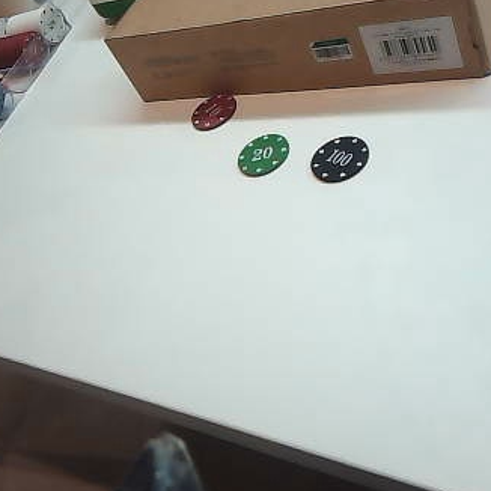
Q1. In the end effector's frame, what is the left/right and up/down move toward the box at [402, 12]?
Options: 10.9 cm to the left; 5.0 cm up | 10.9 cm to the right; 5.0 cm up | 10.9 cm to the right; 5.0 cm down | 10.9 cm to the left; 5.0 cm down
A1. 10.9 cm to the right; 5.0 cm down

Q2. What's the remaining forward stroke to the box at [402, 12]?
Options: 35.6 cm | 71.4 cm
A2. 35.6 cm

